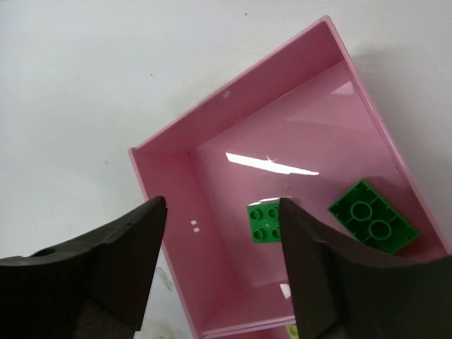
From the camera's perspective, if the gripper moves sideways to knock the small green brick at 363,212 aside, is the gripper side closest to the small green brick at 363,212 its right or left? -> right
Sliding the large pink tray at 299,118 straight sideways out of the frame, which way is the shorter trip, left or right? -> right
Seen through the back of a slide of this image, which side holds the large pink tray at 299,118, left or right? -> left
